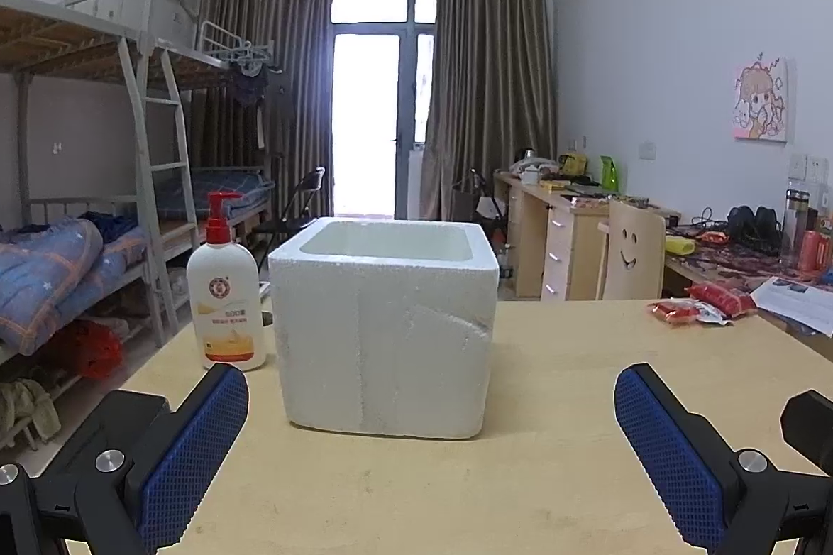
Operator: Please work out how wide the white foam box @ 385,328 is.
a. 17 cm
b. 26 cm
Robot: a.
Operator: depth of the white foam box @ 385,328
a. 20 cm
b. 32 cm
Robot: b.
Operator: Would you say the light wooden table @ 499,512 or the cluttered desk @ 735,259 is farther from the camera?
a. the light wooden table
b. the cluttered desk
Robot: b.
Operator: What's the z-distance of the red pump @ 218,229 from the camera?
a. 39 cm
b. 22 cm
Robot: a.
